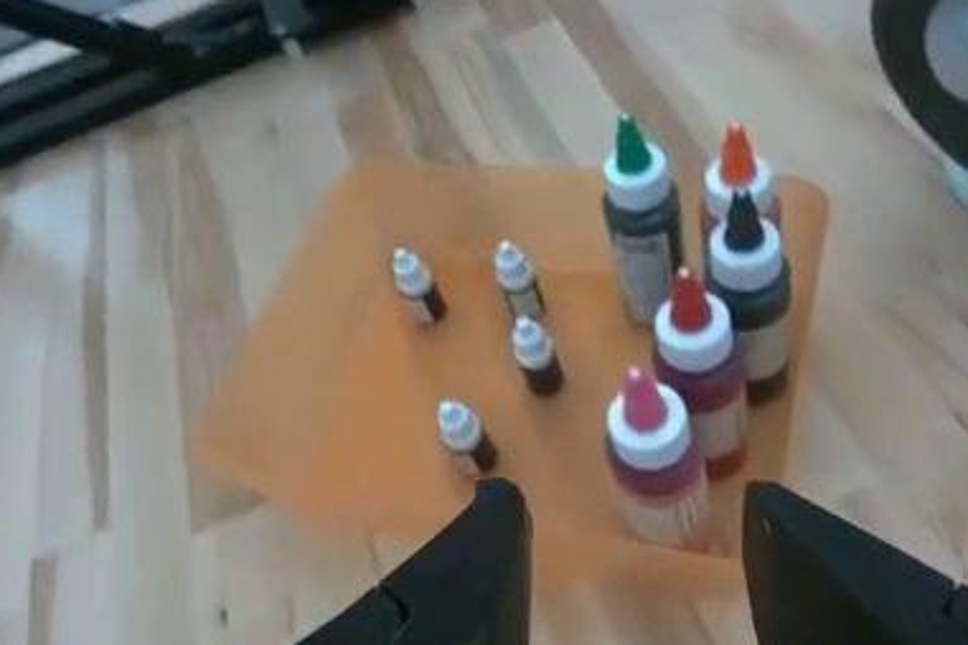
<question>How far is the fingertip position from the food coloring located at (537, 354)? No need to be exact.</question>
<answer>281 mm</answer>
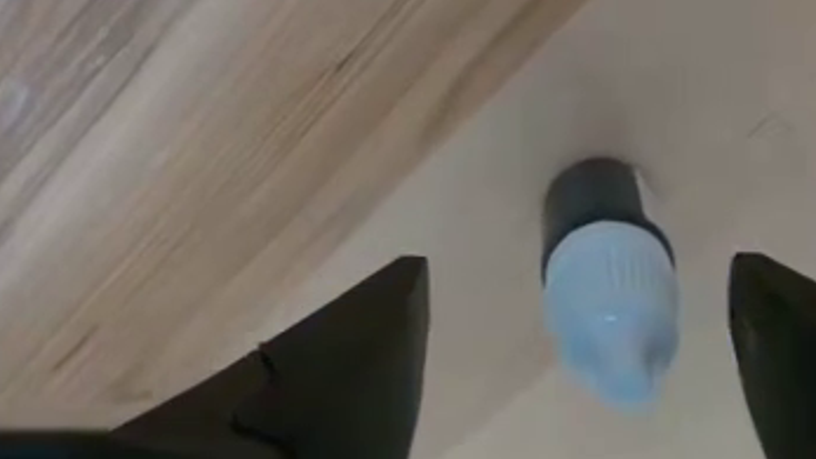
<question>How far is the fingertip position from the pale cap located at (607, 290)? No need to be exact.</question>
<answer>12 mm</answer>
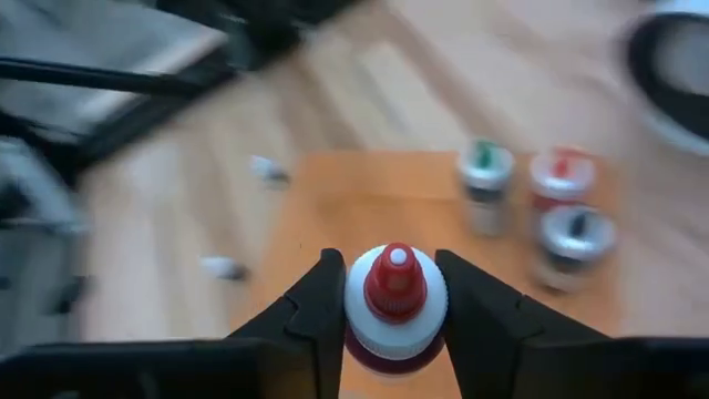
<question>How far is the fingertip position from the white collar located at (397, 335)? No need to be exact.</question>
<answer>29 mm</answer>
